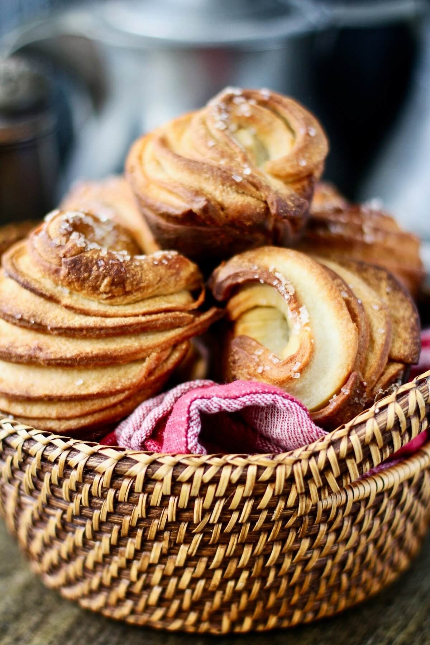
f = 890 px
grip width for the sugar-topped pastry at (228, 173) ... 3.4 inches
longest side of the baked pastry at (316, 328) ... 3.6 inches
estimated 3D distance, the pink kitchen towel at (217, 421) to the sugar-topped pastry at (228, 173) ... 4.1 inches
